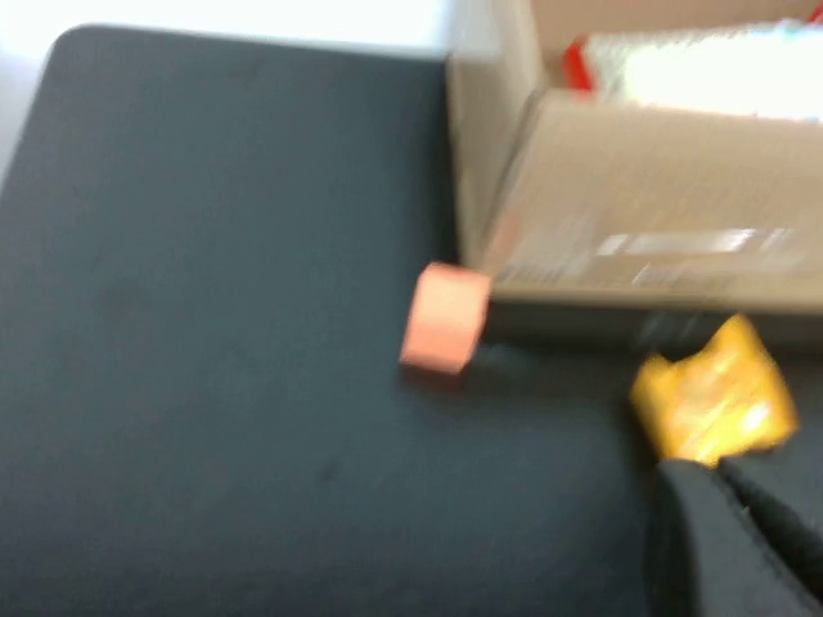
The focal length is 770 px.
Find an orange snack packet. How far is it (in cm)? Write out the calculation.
Location: (718, 404)
Endpoints: (691, 357), (738, 453)
Size in the image = √((738 − 691)² + (453 − 357)²) = 107 px
Physical size ≈ 5.8 cm
Distance from the camera = focal length × physical size / size in the image = 770 × 5.8 / 107 = 41.7 cm
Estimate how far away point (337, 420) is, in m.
0.418
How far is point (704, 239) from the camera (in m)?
0.434
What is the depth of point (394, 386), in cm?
43.5
